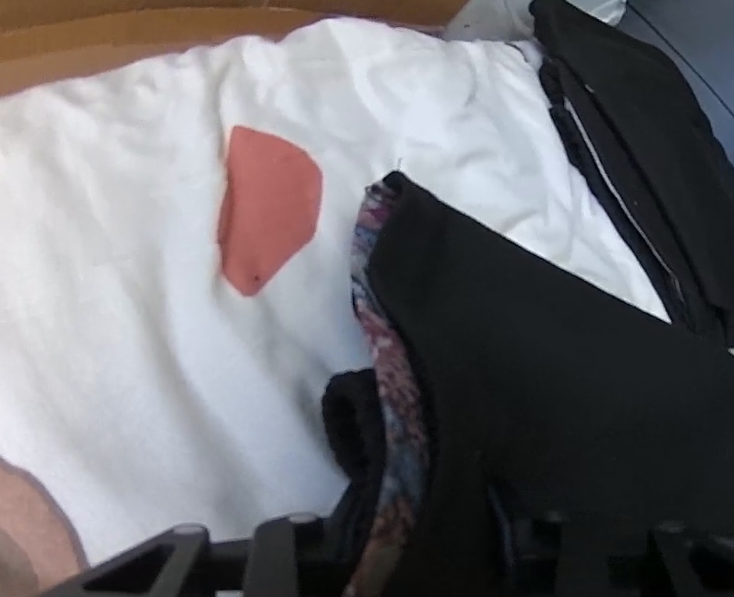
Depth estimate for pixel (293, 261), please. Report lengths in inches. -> Roughly 7.9 inches.
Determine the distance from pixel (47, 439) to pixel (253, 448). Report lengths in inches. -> Roughly 2.6 inches.
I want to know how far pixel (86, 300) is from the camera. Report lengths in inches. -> Roughly 6.2 inches.
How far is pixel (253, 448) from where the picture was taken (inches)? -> Roughly 6.3 inches.
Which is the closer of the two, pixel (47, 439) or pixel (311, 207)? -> Pixel (47, 439).
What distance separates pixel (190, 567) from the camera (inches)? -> Roughly 3.1 inches.
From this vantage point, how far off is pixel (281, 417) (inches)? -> Roughly 6.6 inches.
